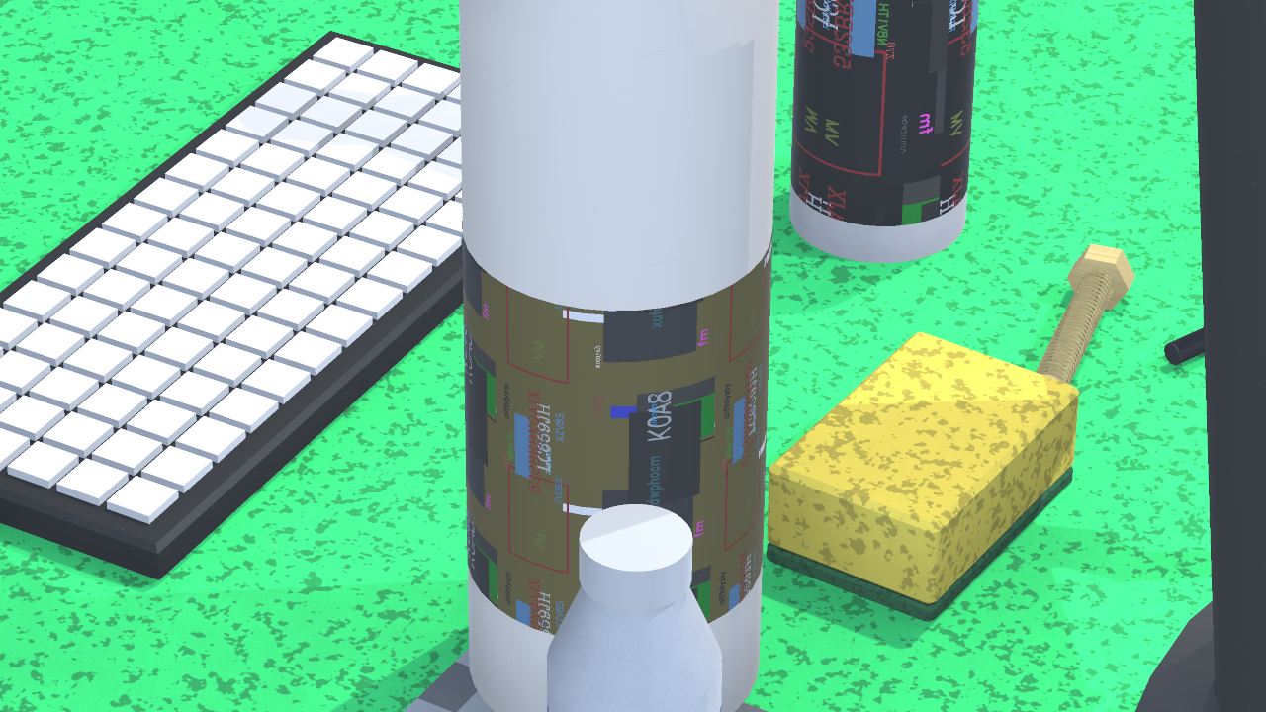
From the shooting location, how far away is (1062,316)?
147.1cm

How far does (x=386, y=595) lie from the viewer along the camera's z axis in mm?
1358

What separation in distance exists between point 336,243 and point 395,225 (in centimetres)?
2.3

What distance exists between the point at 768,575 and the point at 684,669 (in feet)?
0.677

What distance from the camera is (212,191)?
1525 mm

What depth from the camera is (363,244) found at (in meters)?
1.495

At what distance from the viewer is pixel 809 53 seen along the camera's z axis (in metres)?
1.491

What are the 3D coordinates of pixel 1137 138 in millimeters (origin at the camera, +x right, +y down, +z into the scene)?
(183, -79, 1590)

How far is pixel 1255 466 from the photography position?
1.009 m

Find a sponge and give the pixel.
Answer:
(922, 476)

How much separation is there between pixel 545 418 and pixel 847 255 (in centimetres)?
30.6

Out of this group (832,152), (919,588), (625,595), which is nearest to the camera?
(625,595)

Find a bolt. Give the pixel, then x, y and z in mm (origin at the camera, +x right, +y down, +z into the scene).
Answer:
[1086, 308], at (152, -16, 1471)

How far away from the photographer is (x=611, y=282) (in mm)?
1204

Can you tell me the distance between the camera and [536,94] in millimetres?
1178

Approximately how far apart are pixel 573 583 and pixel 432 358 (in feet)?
0.722

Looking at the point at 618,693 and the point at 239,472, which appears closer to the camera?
the point at 618,693

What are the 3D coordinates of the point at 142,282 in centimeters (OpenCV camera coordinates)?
(-16.4, -2.5, 147.4)

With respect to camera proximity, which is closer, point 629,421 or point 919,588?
point 629,421
